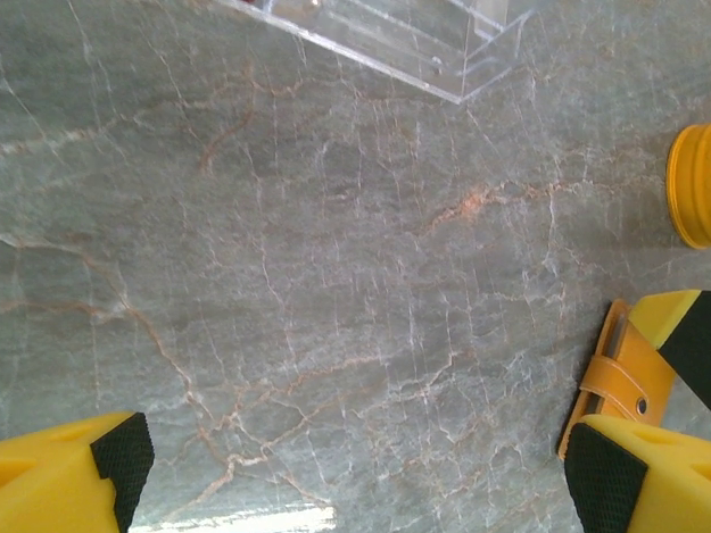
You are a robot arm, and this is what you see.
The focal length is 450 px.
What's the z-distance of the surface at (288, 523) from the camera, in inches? 6.6 inches
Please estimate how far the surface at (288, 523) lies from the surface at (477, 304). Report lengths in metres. 0.126 metres
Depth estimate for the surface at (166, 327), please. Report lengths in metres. 0.145 metres
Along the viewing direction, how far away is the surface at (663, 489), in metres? 0.066 metres
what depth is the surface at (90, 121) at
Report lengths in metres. 0.134 metres
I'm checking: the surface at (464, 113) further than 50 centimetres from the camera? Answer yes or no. No
